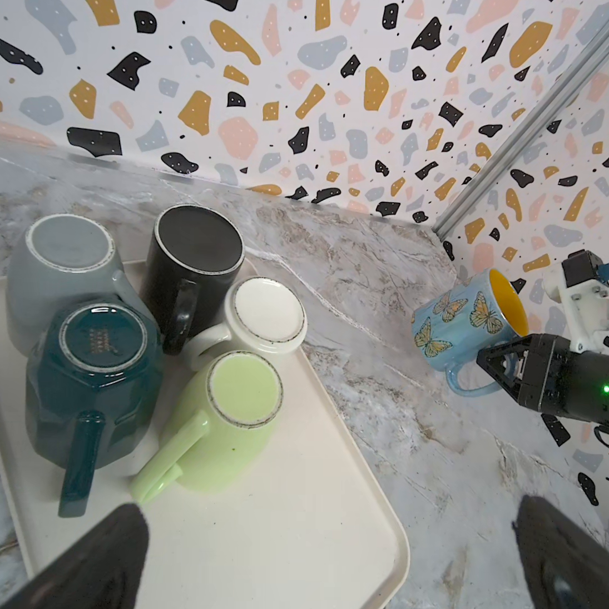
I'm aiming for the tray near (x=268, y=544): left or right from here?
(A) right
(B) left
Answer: B
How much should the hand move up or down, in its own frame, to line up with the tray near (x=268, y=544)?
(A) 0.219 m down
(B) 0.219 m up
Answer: A
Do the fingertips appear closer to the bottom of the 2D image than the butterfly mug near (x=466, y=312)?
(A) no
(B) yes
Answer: B
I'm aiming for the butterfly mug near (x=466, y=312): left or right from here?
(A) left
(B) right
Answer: B
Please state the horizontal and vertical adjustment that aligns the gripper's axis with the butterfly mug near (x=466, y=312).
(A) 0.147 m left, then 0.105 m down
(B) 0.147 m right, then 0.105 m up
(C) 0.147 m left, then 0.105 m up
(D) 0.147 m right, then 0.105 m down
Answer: D
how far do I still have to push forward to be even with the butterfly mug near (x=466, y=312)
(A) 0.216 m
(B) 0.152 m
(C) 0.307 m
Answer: C
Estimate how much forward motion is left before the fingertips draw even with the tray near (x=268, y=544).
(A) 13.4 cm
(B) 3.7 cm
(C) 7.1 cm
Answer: A
